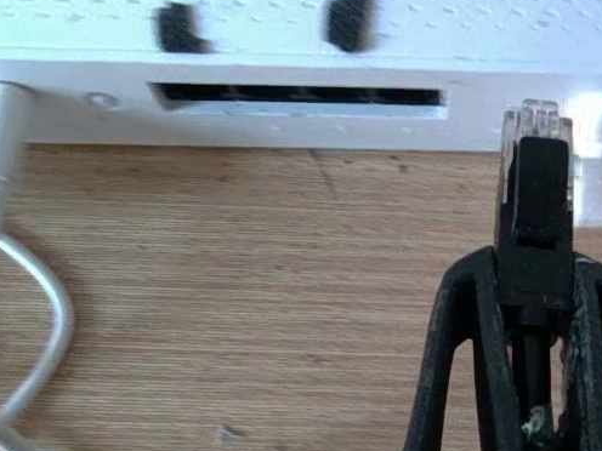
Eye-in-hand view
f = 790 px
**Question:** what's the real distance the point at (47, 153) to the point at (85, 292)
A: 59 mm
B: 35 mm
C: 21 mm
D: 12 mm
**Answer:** B

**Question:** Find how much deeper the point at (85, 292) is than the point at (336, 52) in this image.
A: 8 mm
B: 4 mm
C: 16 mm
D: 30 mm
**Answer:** D

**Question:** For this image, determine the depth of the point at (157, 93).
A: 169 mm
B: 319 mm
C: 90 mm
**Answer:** A

